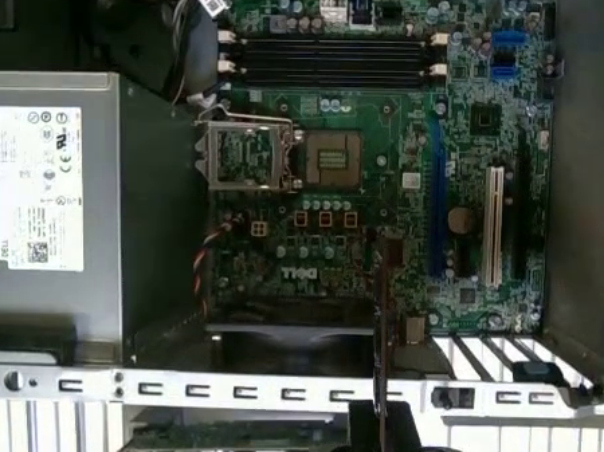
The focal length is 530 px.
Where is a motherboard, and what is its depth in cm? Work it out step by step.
Pixel: (355, 183)
Endpoints: (210, 150), (548, 174)
Apparent size = √((548 - 210)² + (174 - 150)²) = 339 px
Physical size ≈ 24.4 cm
Depth = focal length × physical size / apparent size = 530 × 24.4 / 339 = 38.1 cm
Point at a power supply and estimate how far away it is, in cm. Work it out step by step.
Pixel: (40, 215)
Endpoints: (73, 73), (86, 358)
Apparent size = √((86 - 73)² + (358 - 73)²) = 285 px
Physical size ≈ 13.6 cm
Depth = focal length × physical size / apparent size = 530 × 13.6 / 285 = 25.3 cm
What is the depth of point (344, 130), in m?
0.386
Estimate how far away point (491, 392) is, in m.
0.241
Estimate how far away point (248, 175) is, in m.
0.389
